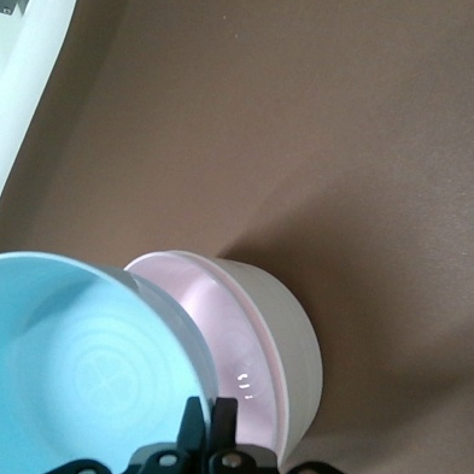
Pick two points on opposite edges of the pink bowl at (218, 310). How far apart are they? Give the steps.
True span ≈ 9.5 cm
Opposite edges: (191, 254), (307, 428)
Apparent span = √((307 − 191)² + (428 − 254)²) = 209 px
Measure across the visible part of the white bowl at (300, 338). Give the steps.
True span ≈ 9.5 cm
Opposite edges: (191, 253), (307, 428)
Apparent span = √((307 − 191)² + (428 − 253)²) = 210 px
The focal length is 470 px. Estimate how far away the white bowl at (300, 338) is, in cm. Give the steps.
Depth = focal length × true span / apparent span = 470 × 9.5 / 210 = 21.3 cm
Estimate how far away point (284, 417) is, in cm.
18.4
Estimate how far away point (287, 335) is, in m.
0.202
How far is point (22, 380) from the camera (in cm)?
20.2
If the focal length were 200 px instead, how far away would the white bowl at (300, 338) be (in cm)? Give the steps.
Depth = focal length × true span / apparent span = 200 × 9.5 / 210 = 9.0 cm
